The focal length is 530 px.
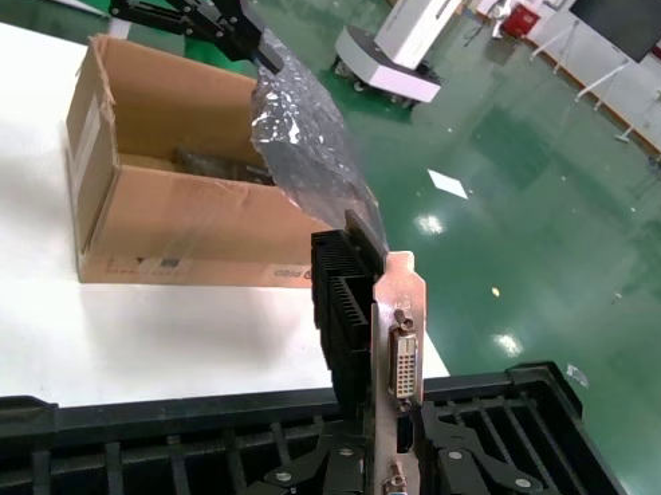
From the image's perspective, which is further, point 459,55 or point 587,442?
point 459,55

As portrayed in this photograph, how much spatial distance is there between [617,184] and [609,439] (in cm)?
353.5

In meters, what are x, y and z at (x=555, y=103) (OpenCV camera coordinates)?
(2.647, -1.687, 5.924)

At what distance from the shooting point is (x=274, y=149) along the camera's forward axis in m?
0.340

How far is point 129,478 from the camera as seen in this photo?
0.359 m

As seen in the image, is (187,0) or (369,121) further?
(369,121)

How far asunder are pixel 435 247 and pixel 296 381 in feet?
6.284

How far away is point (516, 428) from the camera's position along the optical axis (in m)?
0.543

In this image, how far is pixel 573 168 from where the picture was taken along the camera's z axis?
14.822 ft

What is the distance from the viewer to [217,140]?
2.562 ft

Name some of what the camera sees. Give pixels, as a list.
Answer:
- graphics card (396, 346)

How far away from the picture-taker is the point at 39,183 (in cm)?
64.6

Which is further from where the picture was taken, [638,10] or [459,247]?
[638,10]

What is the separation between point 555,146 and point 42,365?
16.176 feet

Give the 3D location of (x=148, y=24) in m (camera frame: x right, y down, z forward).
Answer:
(-0.134, -0.164, 0.386)

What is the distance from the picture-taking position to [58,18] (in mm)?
2318

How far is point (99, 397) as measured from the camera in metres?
0.501

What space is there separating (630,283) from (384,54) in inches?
86.32
